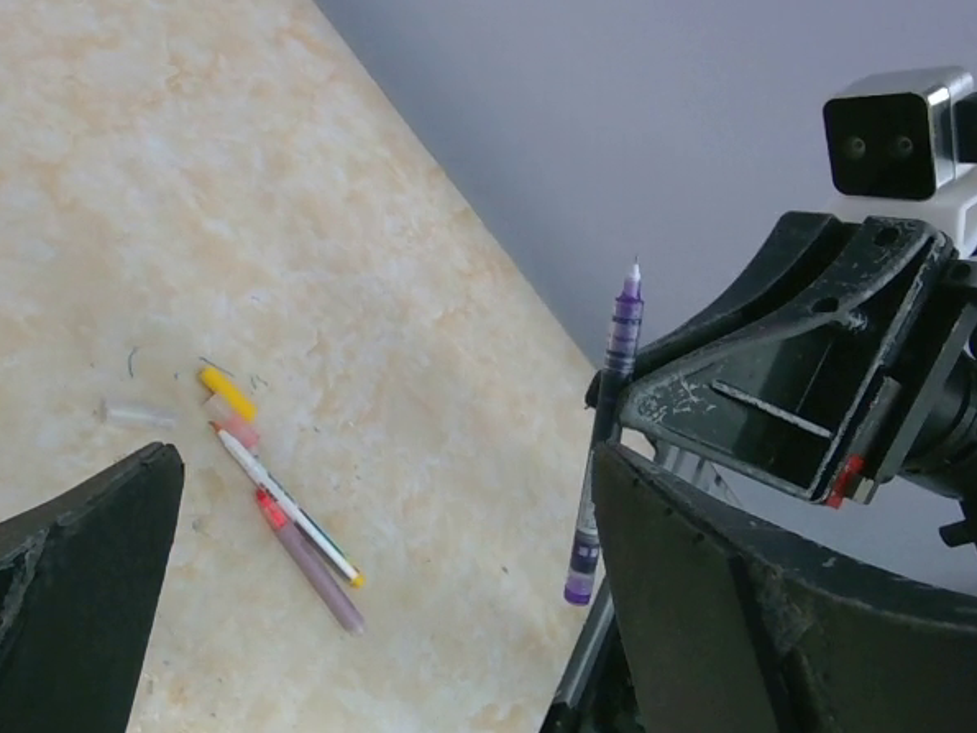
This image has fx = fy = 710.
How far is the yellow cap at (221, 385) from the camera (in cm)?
43.6
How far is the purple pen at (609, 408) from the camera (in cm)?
24.5
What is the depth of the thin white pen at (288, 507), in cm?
43.8
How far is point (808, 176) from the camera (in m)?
0.62
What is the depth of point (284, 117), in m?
0.60
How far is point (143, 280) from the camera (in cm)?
44.2
